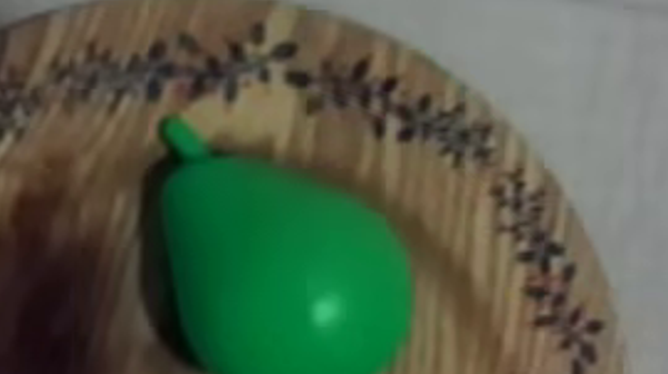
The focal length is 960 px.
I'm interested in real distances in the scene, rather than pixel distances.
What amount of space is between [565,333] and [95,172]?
0.19 meters

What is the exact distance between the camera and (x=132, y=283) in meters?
0.31

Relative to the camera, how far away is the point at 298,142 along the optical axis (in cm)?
33.2

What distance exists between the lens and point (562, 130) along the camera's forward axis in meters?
0.38

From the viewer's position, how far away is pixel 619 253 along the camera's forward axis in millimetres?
383

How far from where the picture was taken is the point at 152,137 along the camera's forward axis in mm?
314

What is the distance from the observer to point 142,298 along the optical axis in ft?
1.02

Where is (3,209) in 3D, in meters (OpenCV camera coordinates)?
(-0.106, 0.007, 0.297)

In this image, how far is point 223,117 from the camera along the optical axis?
1.059 ft

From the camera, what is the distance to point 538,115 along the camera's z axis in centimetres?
37.7

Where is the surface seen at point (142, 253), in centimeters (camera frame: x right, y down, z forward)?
(-6.3, 2.2, 31.1)

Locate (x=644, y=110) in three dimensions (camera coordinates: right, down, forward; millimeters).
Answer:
(133, -32, 393)

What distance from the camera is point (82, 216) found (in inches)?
12.04
